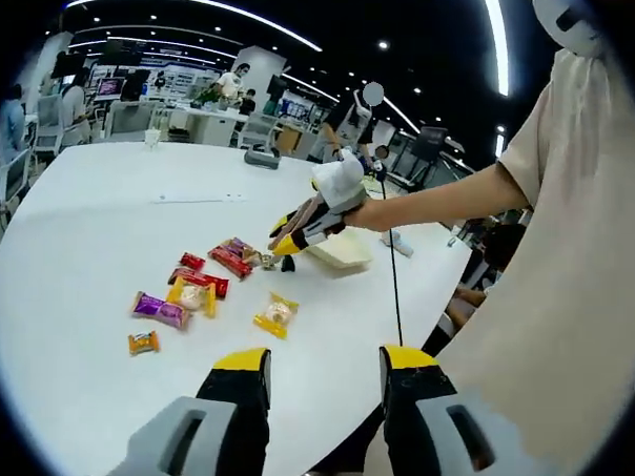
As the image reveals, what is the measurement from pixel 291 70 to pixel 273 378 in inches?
259.92

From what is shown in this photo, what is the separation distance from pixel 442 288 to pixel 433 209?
452mm

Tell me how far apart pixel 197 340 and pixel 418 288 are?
1.866 ft

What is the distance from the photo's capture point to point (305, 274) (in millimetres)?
439

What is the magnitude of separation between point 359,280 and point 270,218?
27.8 centimetres

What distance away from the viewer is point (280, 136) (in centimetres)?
442.8

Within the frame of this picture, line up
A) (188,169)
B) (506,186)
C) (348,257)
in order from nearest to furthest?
(506,186) < (348,257) < (188,169)

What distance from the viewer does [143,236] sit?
0.324 m

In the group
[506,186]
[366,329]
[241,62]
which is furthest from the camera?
[241,62]

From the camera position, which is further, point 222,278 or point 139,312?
point 222,278

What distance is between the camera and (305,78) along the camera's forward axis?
16.161 feet

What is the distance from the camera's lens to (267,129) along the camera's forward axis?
9.219 ft

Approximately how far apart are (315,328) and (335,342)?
0.128ft

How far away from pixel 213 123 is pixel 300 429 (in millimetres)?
2982

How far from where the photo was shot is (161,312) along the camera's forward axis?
0.221 metres

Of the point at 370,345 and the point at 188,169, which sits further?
the point at 188,169

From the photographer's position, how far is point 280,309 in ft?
1.023

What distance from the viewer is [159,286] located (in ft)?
0.872

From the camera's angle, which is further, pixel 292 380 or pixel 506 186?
pixel 506 186

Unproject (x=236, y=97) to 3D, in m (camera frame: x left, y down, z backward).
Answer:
(1.487, -2.572, -3.268)

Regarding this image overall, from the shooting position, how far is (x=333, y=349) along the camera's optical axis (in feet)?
1.014

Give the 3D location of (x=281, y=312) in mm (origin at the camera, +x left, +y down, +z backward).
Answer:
(53, 108, -309)

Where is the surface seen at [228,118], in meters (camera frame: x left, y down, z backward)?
(1.129, -1.527, -2.372)
